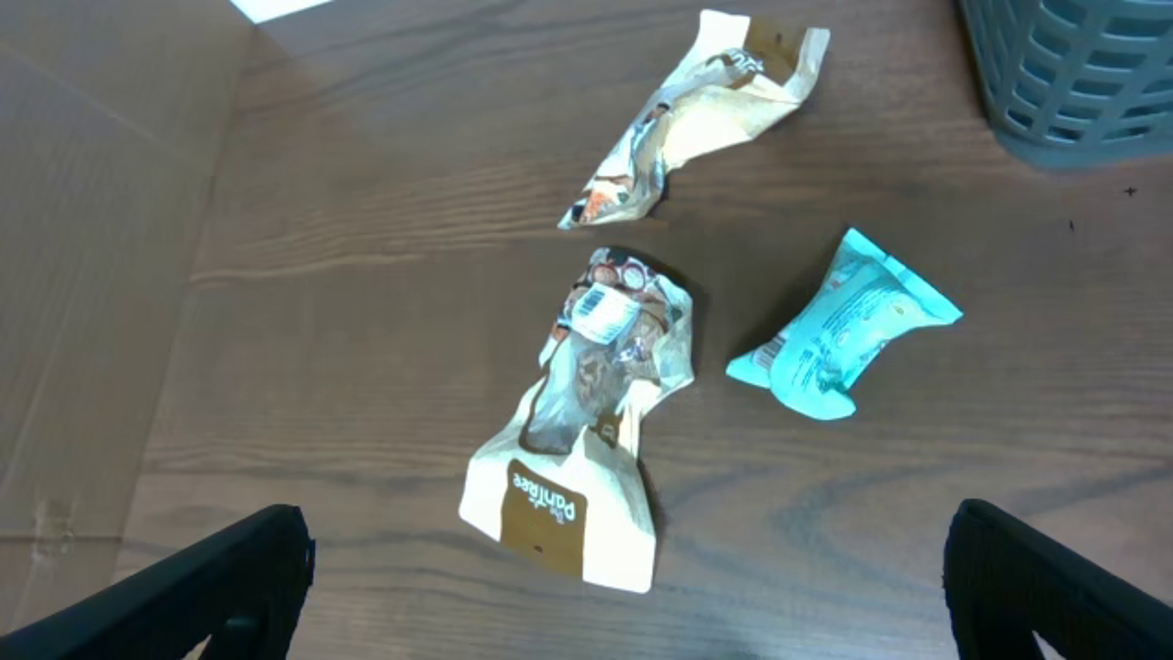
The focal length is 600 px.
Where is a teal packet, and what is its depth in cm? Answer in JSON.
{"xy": [873, 301], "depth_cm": 34.8}
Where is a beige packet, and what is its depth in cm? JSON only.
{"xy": [556, 495], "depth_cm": 37.6}
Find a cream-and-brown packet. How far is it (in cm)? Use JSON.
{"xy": [739, 83], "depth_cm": 40.6}
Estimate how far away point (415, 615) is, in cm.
42.8
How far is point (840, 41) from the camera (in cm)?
45.6
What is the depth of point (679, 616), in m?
0.371
